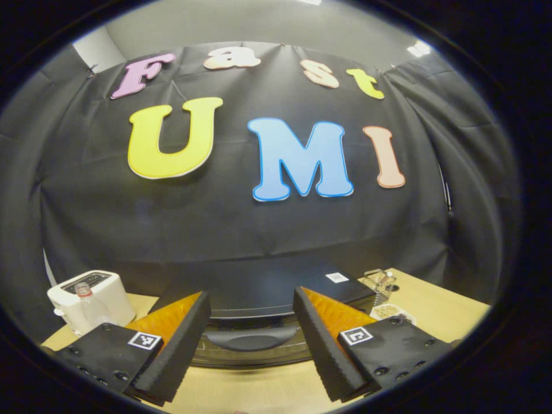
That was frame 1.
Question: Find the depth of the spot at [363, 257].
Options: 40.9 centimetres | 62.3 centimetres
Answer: 62.3 centimetres

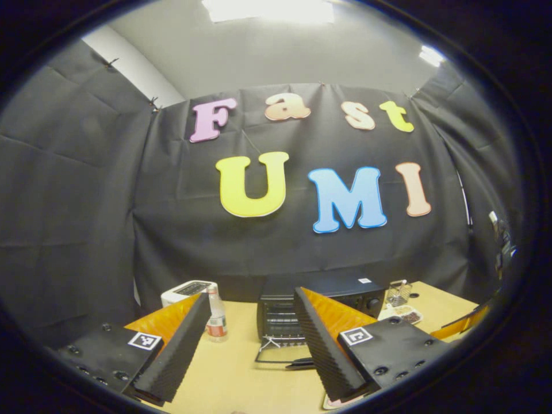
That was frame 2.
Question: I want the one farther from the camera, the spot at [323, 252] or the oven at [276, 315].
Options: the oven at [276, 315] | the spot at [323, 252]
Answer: the spot at [323, 252]

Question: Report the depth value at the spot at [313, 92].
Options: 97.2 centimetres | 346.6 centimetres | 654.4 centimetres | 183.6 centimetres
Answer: 97.2 centimetres

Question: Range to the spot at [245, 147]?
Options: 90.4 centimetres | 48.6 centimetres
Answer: 90.4 centimetres

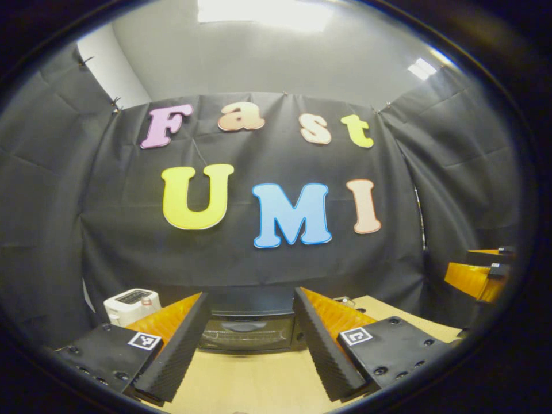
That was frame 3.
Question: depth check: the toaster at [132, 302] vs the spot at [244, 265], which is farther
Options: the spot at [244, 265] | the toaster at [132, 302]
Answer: the spot at [244, 265]

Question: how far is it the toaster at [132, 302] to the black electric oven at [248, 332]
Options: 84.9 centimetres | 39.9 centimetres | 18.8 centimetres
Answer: 39.9 centimetres

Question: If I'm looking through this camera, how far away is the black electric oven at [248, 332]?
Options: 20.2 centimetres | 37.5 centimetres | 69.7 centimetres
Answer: 37.5 centimetres

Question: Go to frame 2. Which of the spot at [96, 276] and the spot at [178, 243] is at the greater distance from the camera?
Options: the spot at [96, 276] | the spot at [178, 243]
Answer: the spot at [178, 243]

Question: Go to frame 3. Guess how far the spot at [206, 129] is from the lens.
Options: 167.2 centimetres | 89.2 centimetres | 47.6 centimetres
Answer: 89.2 centimetres

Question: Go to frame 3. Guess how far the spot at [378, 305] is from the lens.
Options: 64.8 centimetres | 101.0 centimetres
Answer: 64.8 centimetres

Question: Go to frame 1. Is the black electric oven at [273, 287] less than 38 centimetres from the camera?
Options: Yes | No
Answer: Yes

